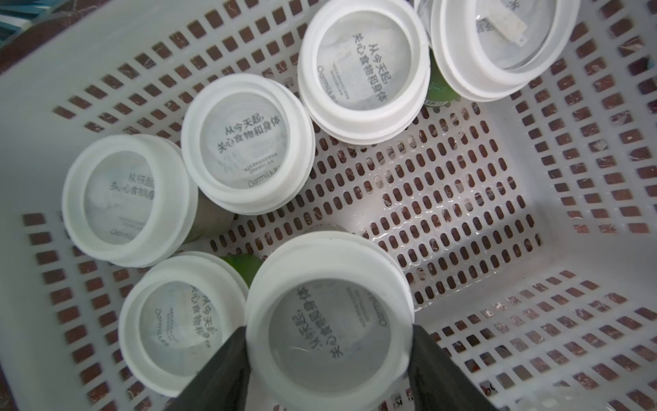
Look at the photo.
Which is more close to camera, the yogurt jar located at column 329, row 320 or pixel column 475, row 62?

yogurt jar located at column 329, row 320

What distance separates pixel column 219, row 321 from the camera? [m] No need to be exact.

0.13

Which of the two, pixel column 68, row 110 or pixel column 278, row 221, is further from the camera?

pixel column 278, row 221

How far is pixel column 459, row 222 from me, looking through this camera? [m] No need to be exact.

0.19

